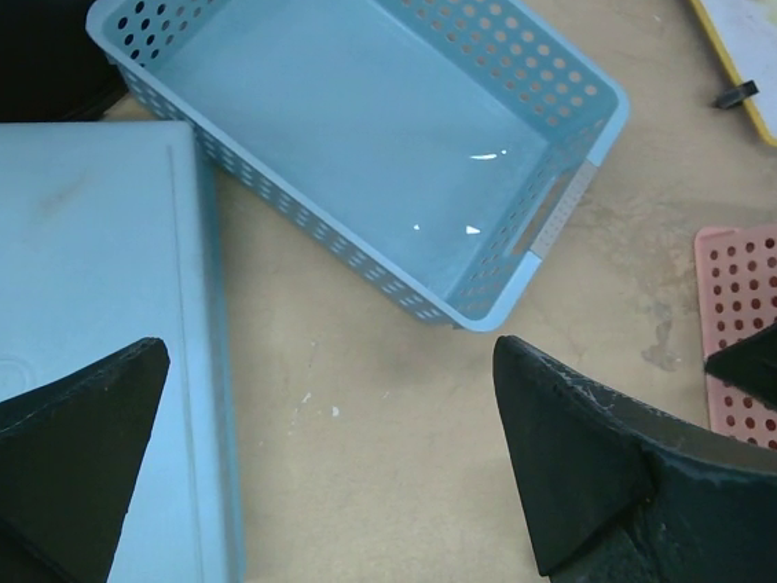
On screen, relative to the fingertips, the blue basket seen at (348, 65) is higher.
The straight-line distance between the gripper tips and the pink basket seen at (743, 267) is 43 cm.
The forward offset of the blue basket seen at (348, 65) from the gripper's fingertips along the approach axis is 31 cm.
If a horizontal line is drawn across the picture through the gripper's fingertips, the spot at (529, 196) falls above it.
